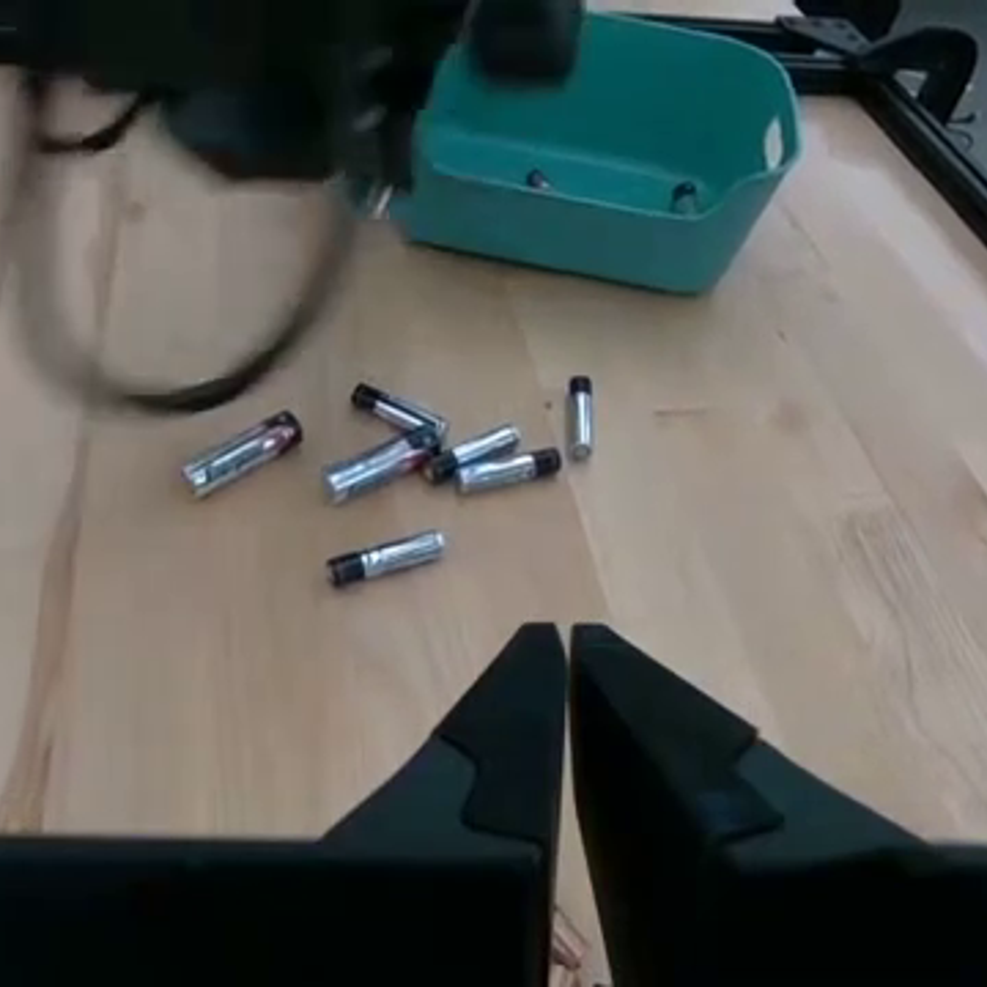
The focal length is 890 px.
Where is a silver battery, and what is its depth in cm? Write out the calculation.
Location: (387, 461)
Opposite edges: (327, 488), (438, 440)
Size in the image = √((438 − 327)² + (488 − 440)²) = 121 px
Actual size ≈ 4.8 cm
Distance = focal length × actual size ÷ size in the image = 890 × 4.8 ÷ 121 = 35.3 cm
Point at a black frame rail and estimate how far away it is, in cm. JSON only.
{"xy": [851, 67], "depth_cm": 62.8}
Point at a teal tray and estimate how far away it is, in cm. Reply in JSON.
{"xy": [601, 176], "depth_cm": 52.1}
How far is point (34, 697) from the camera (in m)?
0.28
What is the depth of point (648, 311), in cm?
44.6
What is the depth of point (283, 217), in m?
0.46
